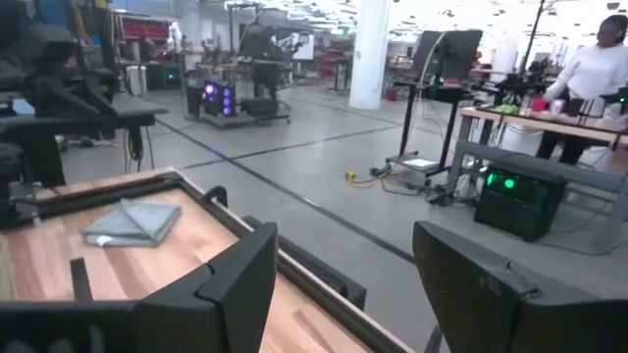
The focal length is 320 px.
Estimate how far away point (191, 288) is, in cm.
6.2
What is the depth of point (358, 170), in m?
3.448
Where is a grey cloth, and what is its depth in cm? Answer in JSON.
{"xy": [135, 226], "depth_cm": 66.3}
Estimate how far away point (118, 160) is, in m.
3.255
